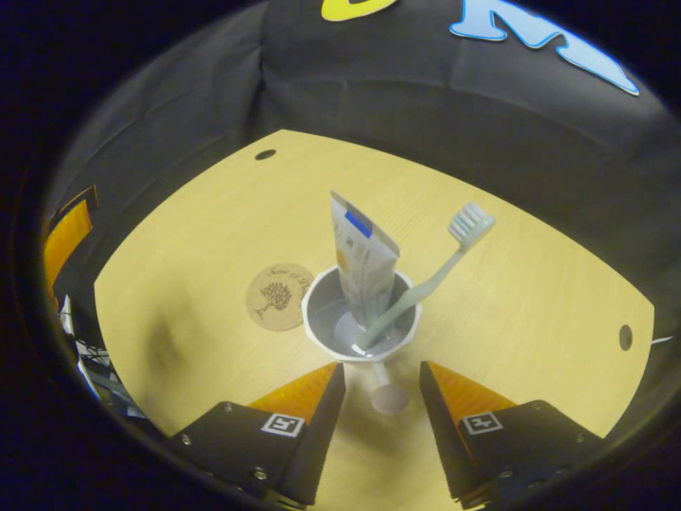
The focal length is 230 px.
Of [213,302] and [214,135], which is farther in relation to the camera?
[214,135]

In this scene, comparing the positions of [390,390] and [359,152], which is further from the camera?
[359,152]

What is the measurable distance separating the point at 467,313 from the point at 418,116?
0.445 metres

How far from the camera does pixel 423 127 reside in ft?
1.326

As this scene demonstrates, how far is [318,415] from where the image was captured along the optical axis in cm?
7.9

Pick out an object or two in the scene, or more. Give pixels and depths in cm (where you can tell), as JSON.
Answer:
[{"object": "coaster", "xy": [275, 297], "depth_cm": 25.6}, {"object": "cup", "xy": [326, 328]}, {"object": "desktop", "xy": [532, 312], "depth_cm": 19.1}]

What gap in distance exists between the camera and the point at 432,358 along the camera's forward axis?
0.186 metres

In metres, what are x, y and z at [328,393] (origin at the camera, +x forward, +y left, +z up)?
(0.103, 0.009, -0.081)

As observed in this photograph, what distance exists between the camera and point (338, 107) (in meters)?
0.540

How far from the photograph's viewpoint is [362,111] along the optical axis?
1.611 feet

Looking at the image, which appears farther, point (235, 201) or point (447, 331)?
point (235, 201)

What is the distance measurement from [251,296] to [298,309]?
0.066 metres

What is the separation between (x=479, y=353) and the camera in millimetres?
178

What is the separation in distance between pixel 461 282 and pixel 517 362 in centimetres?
12.2

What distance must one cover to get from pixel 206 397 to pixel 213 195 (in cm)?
42.3

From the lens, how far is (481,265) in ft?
0.810

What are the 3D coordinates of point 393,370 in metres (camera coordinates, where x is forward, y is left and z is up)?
(0.185, -0.045, -0.119)

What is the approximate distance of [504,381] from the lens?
15.0cm
